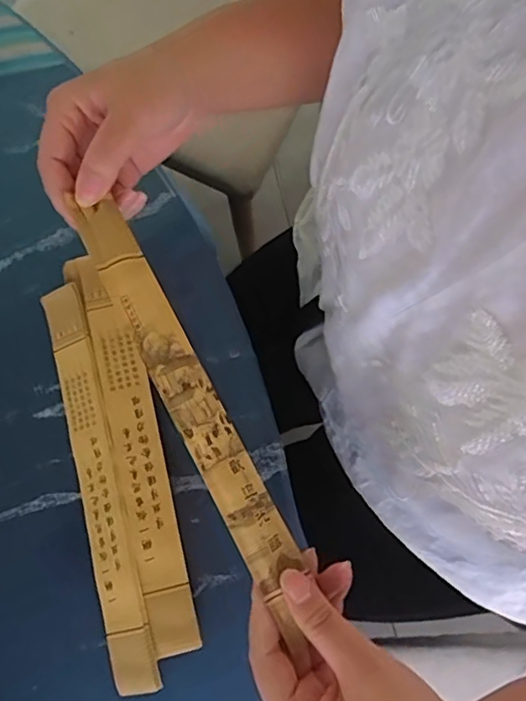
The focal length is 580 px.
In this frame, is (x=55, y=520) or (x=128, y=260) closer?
(x=128, y=260)

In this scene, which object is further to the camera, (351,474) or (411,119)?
(351,474)

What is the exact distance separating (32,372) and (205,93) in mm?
222

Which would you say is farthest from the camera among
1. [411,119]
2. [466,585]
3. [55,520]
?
[466,585]

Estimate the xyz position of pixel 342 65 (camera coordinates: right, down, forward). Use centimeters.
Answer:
(4.6, -16.4, 33.4)

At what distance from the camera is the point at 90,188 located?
1.003 feet

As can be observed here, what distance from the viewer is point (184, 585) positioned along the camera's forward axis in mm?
358

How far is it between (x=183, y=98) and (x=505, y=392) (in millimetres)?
236

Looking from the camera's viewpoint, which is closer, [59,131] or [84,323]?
[59,131]

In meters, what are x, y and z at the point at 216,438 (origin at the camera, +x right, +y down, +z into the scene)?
(-0.024, 0.045, 0.297)

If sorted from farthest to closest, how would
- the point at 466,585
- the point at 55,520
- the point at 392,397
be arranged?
the point at 466,585, the point at 55,520, the point at 392,397

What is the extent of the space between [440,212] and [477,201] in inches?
0.89

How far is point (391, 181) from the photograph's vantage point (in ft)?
0.970

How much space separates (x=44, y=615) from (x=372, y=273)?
0.979ft

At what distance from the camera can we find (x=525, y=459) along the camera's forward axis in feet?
0.848

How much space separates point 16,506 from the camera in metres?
0.389

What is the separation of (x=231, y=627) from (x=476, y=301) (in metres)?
0.249

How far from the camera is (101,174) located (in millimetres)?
306

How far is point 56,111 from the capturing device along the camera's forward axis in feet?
1.027

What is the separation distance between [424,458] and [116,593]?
206 millimetres

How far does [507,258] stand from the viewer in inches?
9.66

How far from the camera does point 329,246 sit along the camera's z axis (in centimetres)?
37.5

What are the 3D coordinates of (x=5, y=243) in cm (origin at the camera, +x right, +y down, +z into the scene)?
(-19.2, -8.0, 43.5)
